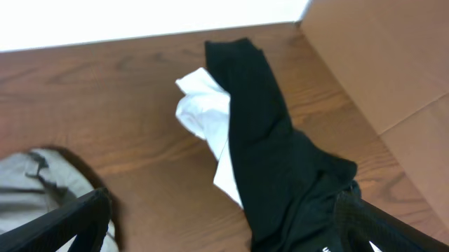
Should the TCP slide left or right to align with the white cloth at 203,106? Left.
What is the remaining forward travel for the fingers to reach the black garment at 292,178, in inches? 10 inches.
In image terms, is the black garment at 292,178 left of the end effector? No.
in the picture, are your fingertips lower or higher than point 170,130 Lower.
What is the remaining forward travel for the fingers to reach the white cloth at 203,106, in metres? 0.39 metres.
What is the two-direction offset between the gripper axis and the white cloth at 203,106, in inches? Left: 2 inches, down: 4 inches.
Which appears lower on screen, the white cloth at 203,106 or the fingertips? The fingertips.
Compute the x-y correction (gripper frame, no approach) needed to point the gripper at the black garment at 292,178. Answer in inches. Right: 5 inches, down: 7 inches.
